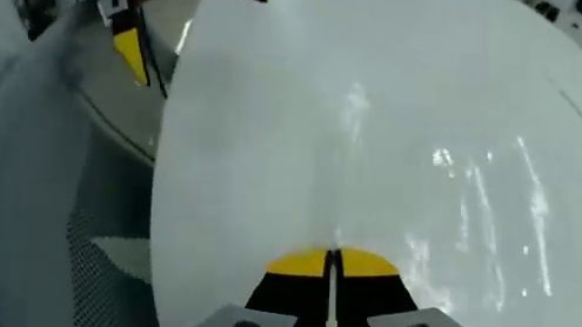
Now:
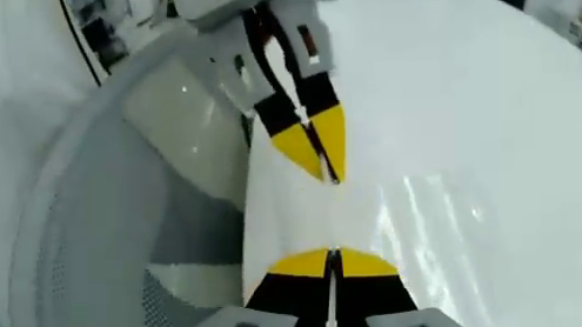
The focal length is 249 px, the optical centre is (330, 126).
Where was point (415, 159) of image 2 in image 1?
[336, 80]
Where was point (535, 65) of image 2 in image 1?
[478, 11]
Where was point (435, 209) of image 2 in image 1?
[359, 124]
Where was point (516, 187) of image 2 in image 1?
[457, 105]
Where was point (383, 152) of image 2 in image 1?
[302, 76]
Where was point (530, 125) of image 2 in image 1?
[470, 55]
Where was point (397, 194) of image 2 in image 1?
[315, 111]
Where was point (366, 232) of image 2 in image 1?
[279, 149]
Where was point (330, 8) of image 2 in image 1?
out of view
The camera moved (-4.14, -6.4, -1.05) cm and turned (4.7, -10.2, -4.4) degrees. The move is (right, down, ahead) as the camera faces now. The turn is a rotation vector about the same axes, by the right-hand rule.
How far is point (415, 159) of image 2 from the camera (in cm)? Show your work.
In image 1: (336, 80)
Lens distortion: small
With the camera's turn undone = (336, 80) rotated by (-4.7, 10.2, 4.4) degrees = (383, 102)
Parallax in y = 102 - 159 = -57 px
Pixels from centre = 102 - 126 = -24 px
Depth = (focal length * move down - pixels from centre * move ahead) / parallax = (249 * (-6.4) - (-24) * (-1.05)) / (-57) = (-1593.6 - 25.2) / (-57) = -1618.8 / (-57) = 28.4 cm
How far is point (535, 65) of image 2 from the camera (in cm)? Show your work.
In image 1: (478, 11)
Lens distortion: too large to triangulate
Depth by eye ~ 46.1 cm
